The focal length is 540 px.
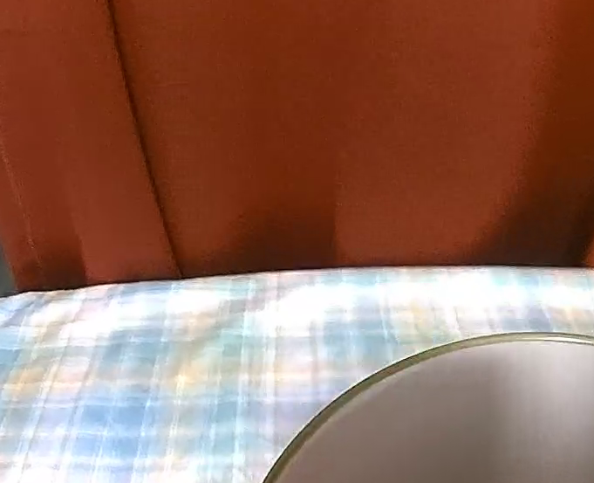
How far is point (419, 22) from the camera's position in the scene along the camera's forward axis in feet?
1.273

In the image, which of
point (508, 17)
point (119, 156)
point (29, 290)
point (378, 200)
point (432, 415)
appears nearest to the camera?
point (432, 415)

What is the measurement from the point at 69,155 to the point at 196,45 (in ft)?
0.486

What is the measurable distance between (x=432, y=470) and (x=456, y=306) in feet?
1.228

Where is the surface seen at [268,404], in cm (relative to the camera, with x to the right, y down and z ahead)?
(-2.2, 12.1, 38.6)

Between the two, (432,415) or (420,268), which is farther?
(420,268)

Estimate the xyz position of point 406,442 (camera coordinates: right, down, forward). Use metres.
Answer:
(0.026, 0.046, 0.118)

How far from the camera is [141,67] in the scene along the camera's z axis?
39.9 centimetres

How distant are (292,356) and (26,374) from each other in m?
0.236

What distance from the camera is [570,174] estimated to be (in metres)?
0.463

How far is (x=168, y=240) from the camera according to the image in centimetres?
50.5

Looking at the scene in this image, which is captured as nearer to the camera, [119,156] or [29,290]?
[119,156]

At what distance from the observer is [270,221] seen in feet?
1.655

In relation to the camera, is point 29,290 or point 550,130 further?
point 29,290

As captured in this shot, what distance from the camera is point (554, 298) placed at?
0.482 meters

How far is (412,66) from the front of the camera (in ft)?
1.353

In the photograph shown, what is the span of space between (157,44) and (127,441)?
30.0 cm

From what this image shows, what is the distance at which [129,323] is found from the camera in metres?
0.466

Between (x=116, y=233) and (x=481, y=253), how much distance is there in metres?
0.355

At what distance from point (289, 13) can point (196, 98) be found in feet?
0.327

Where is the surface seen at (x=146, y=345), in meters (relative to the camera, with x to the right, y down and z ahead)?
(-0.129, 0.085, 0.443)

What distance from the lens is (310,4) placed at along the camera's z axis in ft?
1.249

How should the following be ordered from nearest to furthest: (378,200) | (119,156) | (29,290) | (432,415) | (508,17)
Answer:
(432,415), (508,17), (119,156), (378,200), (29,290)
